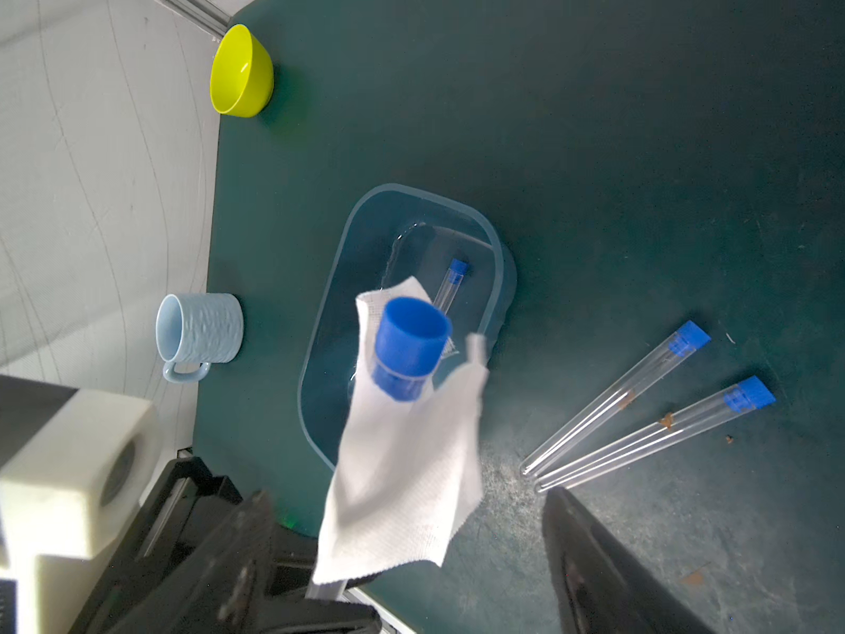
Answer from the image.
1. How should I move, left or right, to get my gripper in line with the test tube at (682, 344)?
right
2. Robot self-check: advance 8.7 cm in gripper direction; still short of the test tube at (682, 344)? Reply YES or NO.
YES
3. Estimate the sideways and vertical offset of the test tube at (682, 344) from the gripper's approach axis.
right 18.1 cm, then down 3.4 cm
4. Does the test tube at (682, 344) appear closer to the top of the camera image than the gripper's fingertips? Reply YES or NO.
YES
